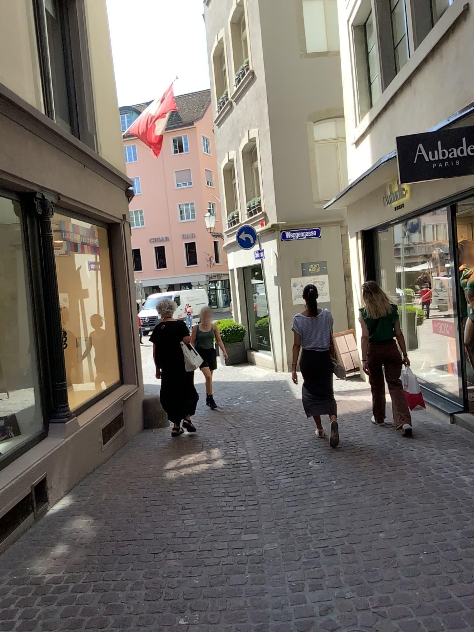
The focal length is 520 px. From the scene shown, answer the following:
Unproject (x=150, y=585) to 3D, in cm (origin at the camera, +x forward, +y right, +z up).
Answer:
(279, -46, -144)

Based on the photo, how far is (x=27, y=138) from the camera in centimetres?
407

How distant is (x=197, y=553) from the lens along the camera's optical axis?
3129mm

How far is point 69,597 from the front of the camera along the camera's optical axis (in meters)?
2.72

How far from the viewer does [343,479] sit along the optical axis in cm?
421

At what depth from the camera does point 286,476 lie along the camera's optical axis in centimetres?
444

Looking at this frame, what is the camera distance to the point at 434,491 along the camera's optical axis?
3.71 meters

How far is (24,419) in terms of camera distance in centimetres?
446

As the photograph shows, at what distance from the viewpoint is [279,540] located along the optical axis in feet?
10.6

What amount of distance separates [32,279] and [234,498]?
97.0 inches

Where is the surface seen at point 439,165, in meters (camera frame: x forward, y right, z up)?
(4.12, 1.58, 1.17)

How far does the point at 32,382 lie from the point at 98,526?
1.50 meters

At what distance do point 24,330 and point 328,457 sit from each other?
9.62 ft

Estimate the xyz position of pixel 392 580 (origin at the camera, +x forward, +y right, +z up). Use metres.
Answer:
(2.63, 0.77, -1.33)

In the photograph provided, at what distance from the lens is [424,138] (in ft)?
13.5

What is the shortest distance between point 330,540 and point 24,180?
10.8 feet
